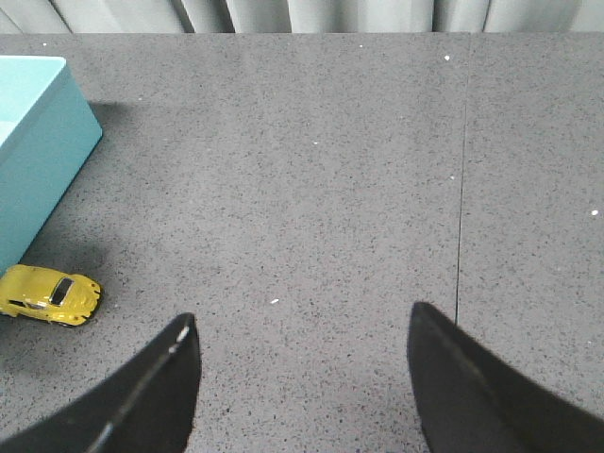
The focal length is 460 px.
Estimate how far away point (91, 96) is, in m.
0.622
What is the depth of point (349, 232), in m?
0.439
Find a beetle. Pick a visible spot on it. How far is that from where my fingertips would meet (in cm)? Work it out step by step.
Where the fingertips would meet: pixel (311, 343), depth ≈ 11.7 cm
Beetle: pixel (50, 295), depth ≈ 40.6 cm
Forward = object depth − fingertip depth = 40.6 − 11.7 = 28.9 cm
Right of the fingertips ≈ -21.8 cm
Down from the fingertips ≈ 3.7 cm
Total distance = √(forward² + right² + down²) = √(28.9² + (-21.8)² + 3.7²) = 36.4 cm
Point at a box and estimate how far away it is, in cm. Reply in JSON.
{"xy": [38, 160], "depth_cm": 47.6}
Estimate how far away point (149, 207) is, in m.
0.495
